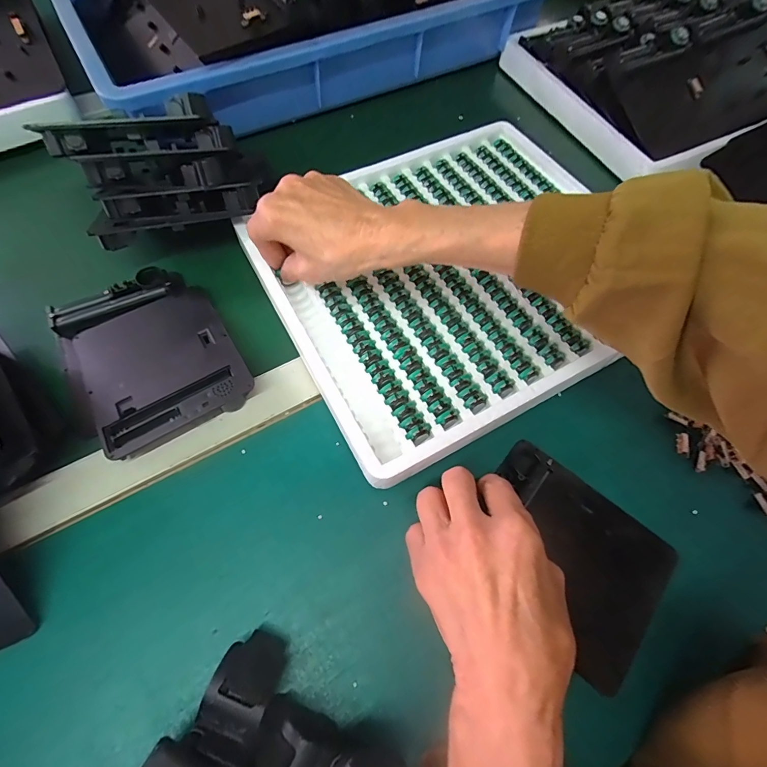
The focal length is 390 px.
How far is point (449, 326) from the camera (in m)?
0.337
